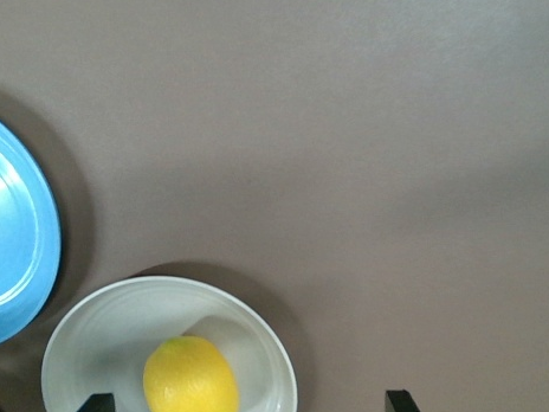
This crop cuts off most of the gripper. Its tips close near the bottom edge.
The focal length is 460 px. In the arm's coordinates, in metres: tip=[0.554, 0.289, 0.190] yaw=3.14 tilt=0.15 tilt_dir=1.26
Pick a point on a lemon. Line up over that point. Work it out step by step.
Lemon: pixel (191, 390)
Spot straight below the gripper: (276, 247)
Offset right in the picture ≈ -0.054 m
Offset up in the picture ≈ -0.078 m
Picture right, in the arm's axes = (cos(yaw), sin(yaw)) = (cos(3.14), sin(3.14)) = (-1.000, 0.002)
Picture up, in the arm's axes = (-sin(yaw), cos(yaw)) = (-0.002, -1.000)
Move = offset right × picture right + offset up × picture up = -0.054 × (-1.000, 0.002) + (-0.078) × (-0.002, -1.000) = (0.054, 0.078) m
New position = tip + move = (0.554, 0.289) + (0.054, 0.078) = (0.608, 0.367) m
Distance to move = √(0.054² + 0.078²) = 0.095 m
Lined up already (within 0.02 m)? 0.095 ≥ 0.02, so no
